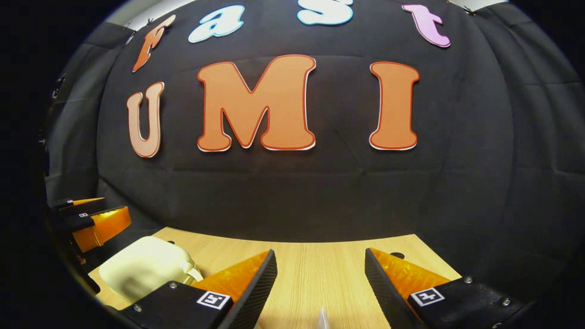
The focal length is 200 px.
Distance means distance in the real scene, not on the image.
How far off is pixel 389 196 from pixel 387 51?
20.49 inches

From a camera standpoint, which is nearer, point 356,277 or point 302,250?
point 356,277

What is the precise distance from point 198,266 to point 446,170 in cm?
89.8

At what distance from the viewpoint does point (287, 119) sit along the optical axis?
1.612 feet

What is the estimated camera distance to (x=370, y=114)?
476mm

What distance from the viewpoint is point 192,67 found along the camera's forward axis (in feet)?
1.59

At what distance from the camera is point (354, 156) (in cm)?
50.9

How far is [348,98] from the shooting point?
1.543 ft

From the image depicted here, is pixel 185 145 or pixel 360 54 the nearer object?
pixel 360 54

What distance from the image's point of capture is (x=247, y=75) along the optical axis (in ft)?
1.55

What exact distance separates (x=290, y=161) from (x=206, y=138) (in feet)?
0.86

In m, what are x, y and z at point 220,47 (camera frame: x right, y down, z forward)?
(-0.242, -0.418, 0.464)

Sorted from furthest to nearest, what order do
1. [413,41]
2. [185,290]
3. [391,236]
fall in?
[391,236] → [413,41] → [185,290]

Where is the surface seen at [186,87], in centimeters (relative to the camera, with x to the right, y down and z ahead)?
(-34.9, -27.7, 49.6)

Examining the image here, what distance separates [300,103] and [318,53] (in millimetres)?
177

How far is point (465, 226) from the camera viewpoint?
17.55 inches

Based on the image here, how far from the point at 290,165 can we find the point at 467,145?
61.6 cm

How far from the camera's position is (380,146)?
494 mm

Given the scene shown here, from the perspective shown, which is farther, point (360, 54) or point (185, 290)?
point (360, 54)

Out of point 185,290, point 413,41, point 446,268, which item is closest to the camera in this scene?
point 185,290

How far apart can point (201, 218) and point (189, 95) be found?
18.76 inches

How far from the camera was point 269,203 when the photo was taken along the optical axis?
1.881ft

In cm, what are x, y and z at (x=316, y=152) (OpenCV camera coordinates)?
(6.6, -3.8, 51.4)
